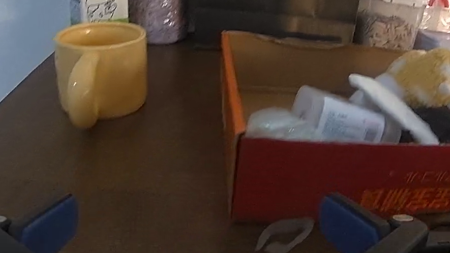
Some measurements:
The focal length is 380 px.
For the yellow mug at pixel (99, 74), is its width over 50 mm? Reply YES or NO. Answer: YES
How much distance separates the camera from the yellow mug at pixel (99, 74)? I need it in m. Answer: 0.341 m
